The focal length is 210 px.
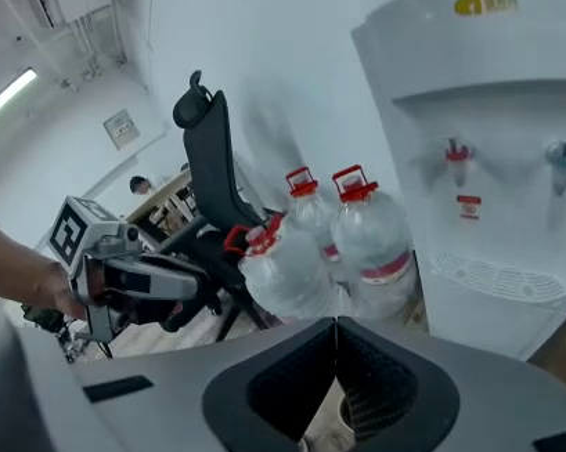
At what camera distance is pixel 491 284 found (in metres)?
0.219

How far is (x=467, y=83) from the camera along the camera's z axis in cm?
11.3

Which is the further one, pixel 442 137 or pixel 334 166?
pixel 334 166

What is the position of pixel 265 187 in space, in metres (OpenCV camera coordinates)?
(-0.127, -0.264, 1.443)

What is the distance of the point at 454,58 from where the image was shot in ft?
0.354

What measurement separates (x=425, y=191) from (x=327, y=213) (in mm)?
524

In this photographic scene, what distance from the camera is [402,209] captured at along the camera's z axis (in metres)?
0.582

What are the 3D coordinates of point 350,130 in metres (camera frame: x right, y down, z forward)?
(0.205, -0.307, 0.599)

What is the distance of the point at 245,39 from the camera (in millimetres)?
697

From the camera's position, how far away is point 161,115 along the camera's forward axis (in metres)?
3.161

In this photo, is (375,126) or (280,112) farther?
(280,112)

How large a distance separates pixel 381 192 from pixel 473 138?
435mm

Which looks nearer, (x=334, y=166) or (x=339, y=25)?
(x=339, y=25)

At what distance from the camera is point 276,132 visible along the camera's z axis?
0.947 m

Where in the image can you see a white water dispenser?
(519, 138)

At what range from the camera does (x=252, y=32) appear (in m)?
0.642

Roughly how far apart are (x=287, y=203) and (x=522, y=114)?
4.057 ft

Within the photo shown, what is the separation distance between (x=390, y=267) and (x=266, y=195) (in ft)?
3.552
